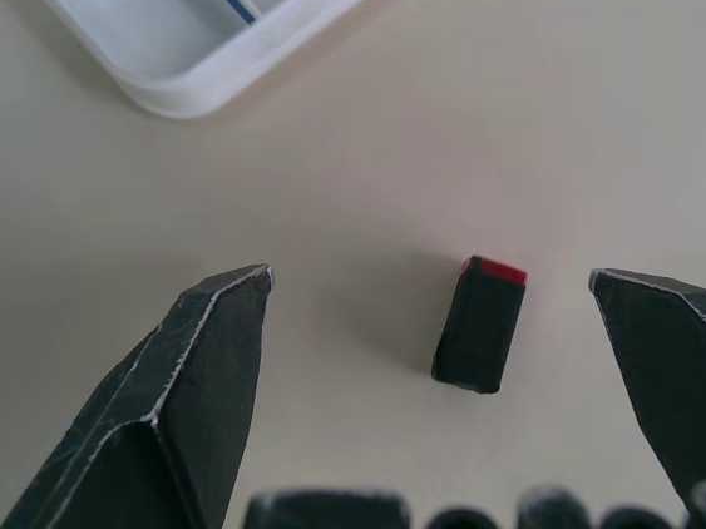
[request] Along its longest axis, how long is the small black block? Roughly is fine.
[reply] 3 centimeters.
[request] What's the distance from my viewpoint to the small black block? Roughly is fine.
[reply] 12 centimeters.
